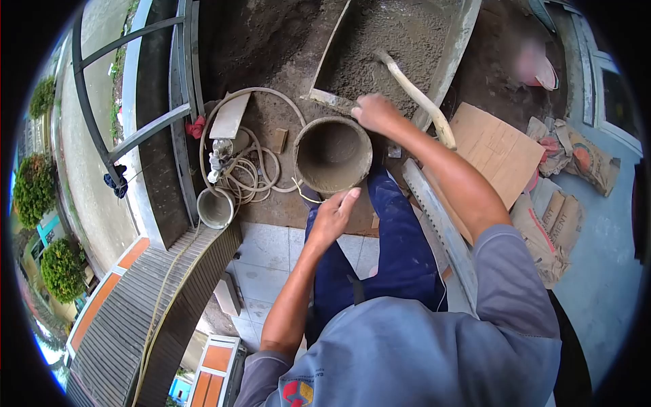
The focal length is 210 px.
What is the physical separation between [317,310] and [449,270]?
2.159 ft

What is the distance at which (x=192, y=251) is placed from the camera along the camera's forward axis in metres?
0.942

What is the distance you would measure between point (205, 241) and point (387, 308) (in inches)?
42.52

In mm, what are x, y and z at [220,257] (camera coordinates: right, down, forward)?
(-679, 280, 1127)

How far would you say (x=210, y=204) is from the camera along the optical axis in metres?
1.189

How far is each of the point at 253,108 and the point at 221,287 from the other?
58.96 inches

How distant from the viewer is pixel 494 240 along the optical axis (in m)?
0.235

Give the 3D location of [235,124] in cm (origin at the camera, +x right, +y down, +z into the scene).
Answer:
(-44.6, -40.7, 83.6)

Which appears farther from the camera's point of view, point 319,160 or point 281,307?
point 319,160

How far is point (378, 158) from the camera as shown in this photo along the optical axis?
1.007 m

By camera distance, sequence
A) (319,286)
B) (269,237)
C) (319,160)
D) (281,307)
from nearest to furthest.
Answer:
(281,307)
(319,286)
(319,160)
(269,237)

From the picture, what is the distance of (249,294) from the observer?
181.7 centimetres

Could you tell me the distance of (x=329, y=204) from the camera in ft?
1.404

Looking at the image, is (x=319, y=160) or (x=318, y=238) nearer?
(x=318, y=238)

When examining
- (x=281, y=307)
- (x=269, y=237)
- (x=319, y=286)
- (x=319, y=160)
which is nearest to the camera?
(x=281, y=307)

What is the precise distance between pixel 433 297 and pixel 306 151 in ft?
2.454

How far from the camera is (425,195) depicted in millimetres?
909

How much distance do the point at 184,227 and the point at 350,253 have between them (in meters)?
1.117

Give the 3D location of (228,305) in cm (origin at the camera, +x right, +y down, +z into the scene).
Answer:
(-99.4, 90.5, 169.6)

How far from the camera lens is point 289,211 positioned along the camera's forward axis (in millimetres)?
1277

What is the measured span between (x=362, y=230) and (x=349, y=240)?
0.393 feet

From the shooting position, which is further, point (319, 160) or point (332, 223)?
point (319, 160)

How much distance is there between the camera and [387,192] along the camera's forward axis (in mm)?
787
